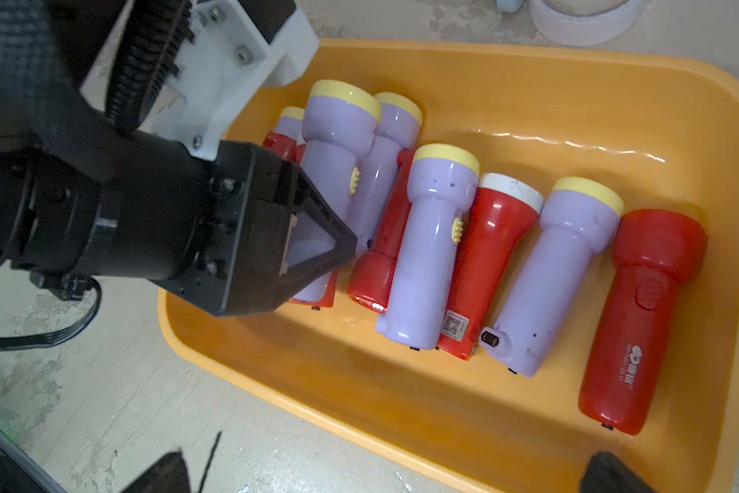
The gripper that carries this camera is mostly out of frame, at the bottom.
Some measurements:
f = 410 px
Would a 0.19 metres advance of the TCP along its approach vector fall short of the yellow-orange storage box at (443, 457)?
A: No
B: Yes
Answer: A
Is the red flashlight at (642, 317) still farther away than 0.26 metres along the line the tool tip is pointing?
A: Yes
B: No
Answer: B
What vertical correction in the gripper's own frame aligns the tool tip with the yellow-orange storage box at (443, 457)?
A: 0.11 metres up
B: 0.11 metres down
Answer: B
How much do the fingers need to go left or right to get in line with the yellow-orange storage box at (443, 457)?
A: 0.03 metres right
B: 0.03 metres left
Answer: A
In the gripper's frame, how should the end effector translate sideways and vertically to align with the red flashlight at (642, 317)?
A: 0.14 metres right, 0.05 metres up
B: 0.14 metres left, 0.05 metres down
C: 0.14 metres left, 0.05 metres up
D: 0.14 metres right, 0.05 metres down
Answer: D
